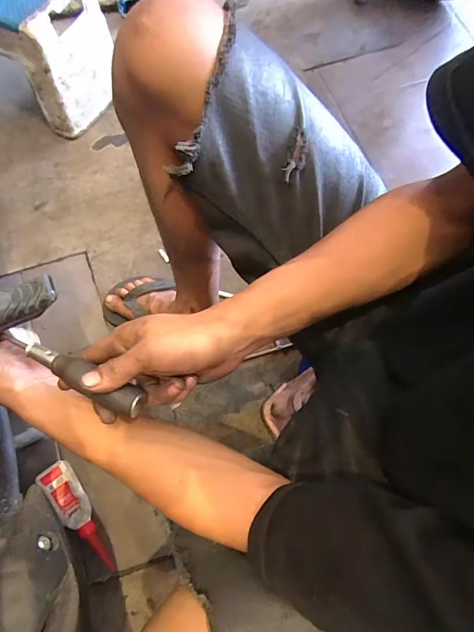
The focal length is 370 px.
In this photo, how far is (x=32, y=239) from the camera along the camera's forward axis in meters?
0.752

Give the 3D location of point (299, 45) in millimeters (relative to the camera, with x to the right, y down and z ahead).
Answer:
(142, -666, 1037)

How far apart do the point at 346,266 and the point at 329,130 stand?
0.128m

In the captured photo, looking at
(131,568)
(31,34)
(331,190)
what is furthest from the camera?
(31,34)

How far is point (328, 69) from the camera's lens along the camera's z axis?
3.303 feet

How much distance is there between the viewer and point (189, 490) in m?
0.287

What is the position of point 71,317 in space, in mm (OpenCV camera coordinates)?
(-332, 6, 699)

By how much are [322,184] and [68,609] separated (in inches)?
17.59

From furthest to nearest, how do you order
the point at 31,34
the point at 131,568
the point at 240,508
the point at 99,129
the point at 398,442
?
the point at 99,129 → the point at 31,34 → the point at 131,568 → the point at 398,442 → the point at 240,508

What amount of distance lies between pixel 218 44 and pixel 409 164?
730 mm

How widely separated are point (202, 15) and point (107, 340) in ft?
0.827

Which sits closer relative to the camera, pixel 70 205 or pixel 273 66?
pixel 273 66

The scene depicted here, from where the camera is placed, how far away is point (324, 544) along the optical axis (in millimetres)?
246

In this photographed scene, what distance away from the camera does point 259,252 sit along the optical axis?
0.396 meters

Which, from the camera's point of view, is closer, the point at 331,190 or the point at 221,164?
the point at 221,164

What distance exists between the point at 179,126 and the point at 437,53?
3.304ft

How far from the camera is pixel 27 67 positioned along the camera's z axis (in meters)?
0.769

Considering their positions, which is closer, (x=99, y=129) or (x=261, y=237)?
(x=261, y=237)

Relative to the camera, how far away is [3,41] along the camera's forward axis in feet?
2.392

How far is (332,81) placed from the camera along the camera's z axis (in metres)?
0.987

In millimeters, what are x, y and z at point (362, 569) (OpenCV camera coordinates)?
(77, 159, 226)

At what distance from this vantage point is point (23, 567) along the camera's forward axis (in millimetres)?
286

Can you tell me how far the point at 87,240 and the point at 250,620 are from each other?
72.1cm
